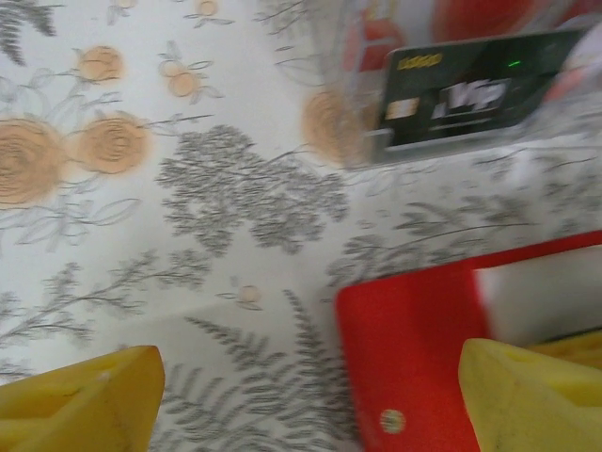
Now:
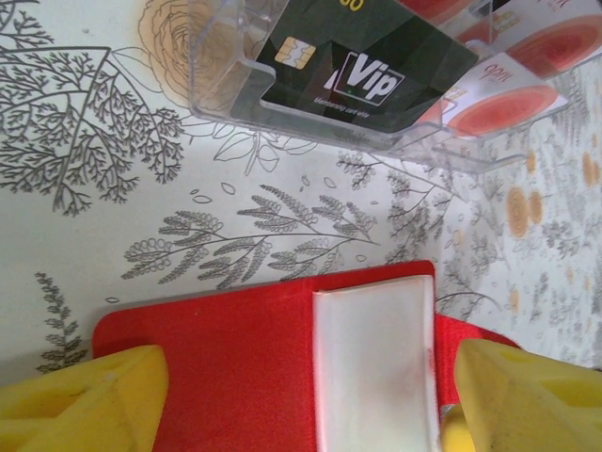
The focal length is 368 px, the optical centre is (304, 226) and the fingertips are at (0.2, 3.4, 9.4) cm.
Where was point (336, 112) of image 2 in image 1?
[456, 129]
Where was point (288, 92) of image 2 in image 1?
[409, 133]
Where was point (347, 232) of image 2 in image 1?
[498, 220]
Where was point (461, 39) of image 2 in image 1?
[559, 21]
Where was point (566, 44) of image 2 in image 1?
out of view
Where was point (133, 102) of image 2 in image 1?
[309, 177]
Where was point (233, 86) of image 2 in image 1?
[366, 147]
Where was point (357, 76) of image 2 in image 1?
[460, 99]
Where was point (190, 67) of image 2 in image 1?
[339, 141]
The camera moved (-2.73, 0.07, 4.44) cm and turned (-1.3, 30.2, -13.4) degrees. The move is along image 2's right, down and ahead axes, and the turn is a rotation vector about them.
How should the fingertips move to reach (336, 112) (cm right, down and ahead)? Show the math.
Same point in image 1: (456, 129)
Lens distortion: small
Corrected for the turn = (456, 129) rotated by (1.3, -30.2, 13.4) degrees = (273, 141)
Shift in x = 273 - 336 = -63 px
Pixels from centre = 273 - 304 = -31 px
Depth = (focal length × move right - pixels from centre × move ahead) / shift = (368 × (-2.73) - (-31) × 4.44) / (-63) = (-1004.64 - (-137.64)) / (-63) = -867 / (-63) = 13.8 cm
Right of the camera = (x - centre x) × depth / focal length = (336 - 304) × 13.8 / 368 = 1.2 cm
Down from the camera = (y - centre y) × depth / focal length = (112 - 226) × 13.8 / 368 = -4.3 cm
From the fingertips = (right, down, depth) - fingertips = (1.2, -4.3, 13.8) - (0.2, 3.4, 9.4) = (1.0, -7.7, 4.4) cm
Between the fingers? no
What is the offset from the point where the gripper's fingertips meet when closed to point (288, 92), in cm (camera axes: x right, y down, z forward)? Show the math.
Same point in image 1: (409, 133)
Lens distortion: small
Corrected for the turn = (409, 133) rotated by (1.3, -30.2, 13.4) degrees = (232, 130)
Shift in x = 232 - 288 = -56 px
Pixels from centre = 232 - 304 = -72 px
Depth = (focal length × move right - pixels from centre × move ahead) / shift = (368 × (-2.73) - (-72) × 4.44) / (-56) = (-1004.64 - (-319.68)) / (-56) = -684.96 / (-56) = 12.2 cm
Right of the camera = (x - centre x) × depth / focal length = (288 - 304) × 12.2 / 368 = -0.5 cm
Down from the camera = (y - centre y) × depth / focal length = (92 - 226) × 12.2 / 368 = -4.4 cm
From the fingertips = (right, down, depth) - fingertips = (-0.5, -4.4, 12.2) - (0.2, 3.4, 9.4) = (-0.7, -7.8, 2.8) cm
Between the fingers? no
